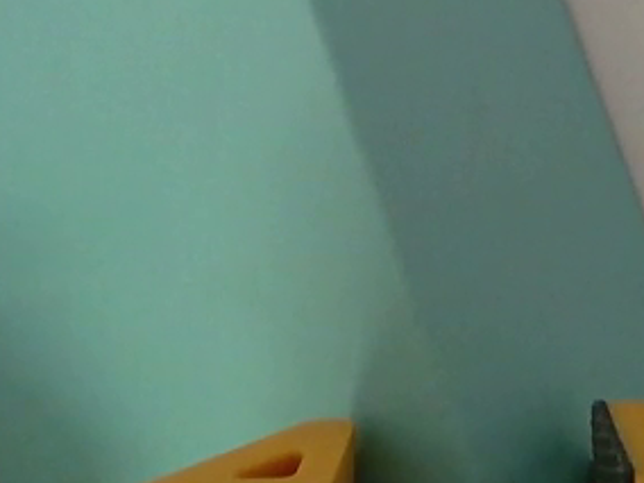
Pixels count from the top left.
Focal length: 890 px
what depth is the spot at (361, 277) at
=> The spot at (361, 277) sits about 8.9 centimeters away.
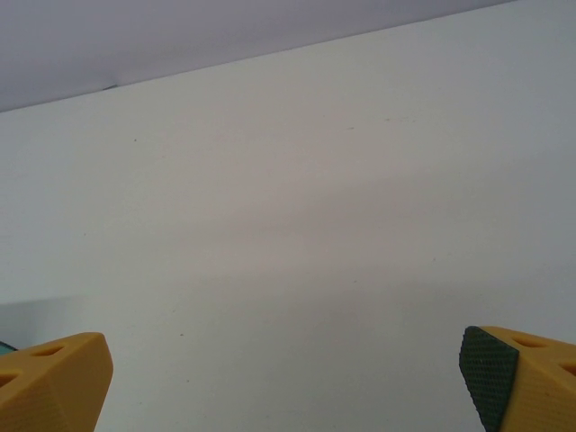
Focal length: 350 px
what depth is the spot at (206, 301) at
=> The spot at (206, 301) sits about 24.1 centimeters away.
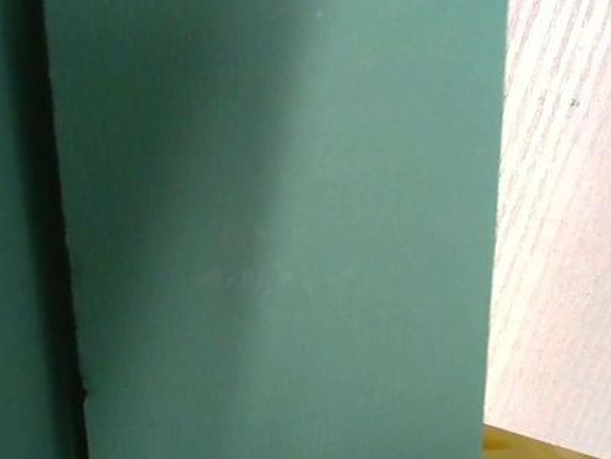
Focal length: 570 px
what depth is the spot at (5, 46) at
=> The spot at (5, 46) sits about 4.9 centimeters away.
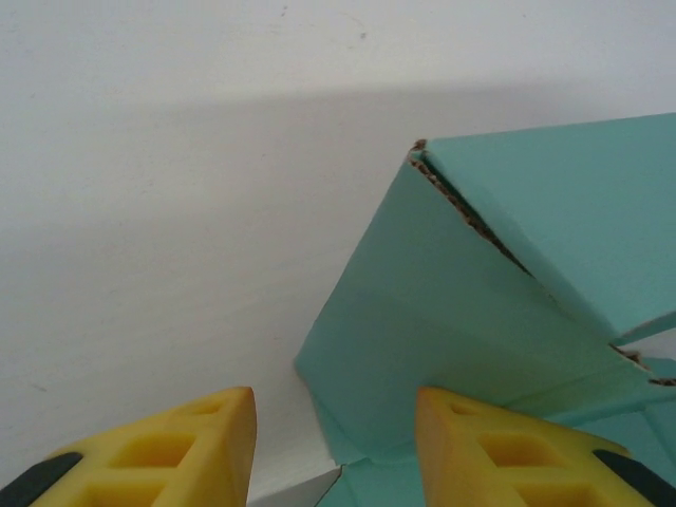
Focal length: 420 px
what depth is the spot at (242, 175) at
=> The spot at (242, 175) sits about 15.7 centimeters away.
